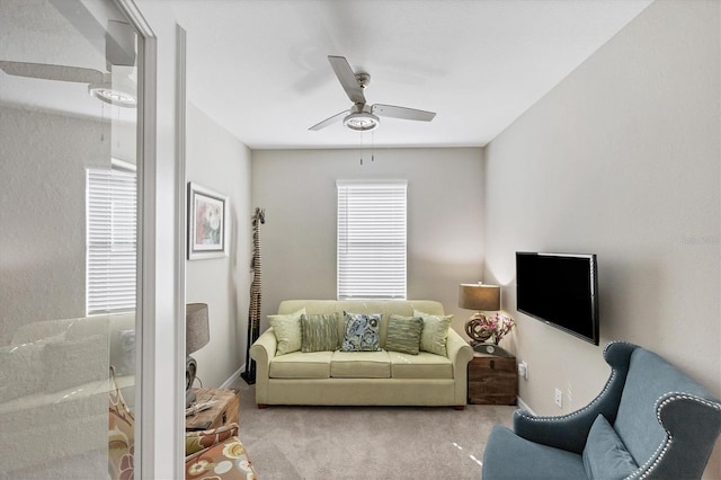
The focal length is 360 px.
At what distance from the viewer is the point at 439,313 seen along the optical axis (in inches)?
159

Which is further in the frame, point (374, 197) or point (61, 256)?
point (374, 197)

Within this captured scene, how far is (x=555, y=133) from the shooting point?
9.00 ft

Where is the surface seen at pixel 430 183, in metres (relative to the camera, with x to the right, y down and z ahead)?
(0.86, -0.70, 4.46)

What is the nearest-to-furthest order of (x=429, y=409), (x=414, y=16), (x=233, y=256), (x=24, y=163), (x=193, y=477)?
(x=24, y=163) < (x=193, y=477) < (x=414, y=16) < (x=429, y=409) < (x=233, y=256)

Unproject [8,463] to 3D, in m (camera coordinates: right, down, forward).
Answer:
(-0.47, 0.30, 0.48)

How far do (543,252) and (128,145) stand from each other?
2.76 metres

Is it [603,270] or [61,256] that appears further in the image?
[603,270]

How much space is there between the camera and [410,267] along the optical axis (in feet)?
14.6

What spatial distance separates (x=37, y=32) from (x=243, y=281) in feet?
13.0

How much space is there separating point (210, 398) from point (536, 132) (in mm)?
3230

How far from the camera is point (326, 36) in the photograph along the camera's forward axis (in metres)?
2.10

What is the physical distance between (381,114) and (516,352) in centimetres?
258

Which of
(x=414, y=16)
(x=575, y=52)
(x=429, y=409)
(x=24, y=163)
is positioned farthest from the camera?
(x=429, y=409)

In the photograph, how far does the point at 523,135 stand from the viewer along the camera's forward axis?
3314mm

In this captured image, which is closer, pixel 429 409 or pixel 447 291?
pixel 429 409

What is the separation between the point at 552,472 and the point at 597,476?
0.20m

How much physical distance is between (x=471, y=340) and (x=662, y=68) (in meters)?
3.07

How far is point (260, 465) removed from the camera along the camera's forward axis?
8.25 feet

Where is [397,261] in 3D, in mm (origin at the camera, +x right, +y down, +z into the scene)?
(450, 270, 4480)

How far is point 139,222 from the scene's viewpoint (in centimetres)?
77

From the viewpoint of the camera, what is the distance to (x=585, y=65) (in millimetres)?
2350

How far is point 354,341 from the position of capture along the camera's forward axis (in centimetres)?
373
